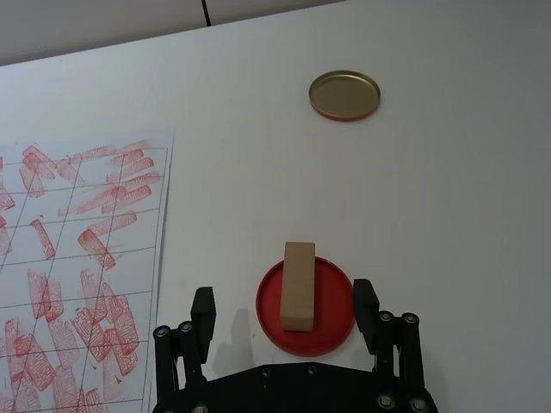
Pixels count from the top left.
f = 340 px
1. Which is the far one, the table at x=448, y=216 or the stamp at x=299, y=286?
The table
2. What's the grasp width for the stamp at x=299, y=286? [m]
0.019 metres
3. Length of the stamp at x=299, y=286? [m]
0.052 metres
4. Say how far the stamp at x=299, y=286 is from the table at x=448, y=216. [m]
0.132 metres
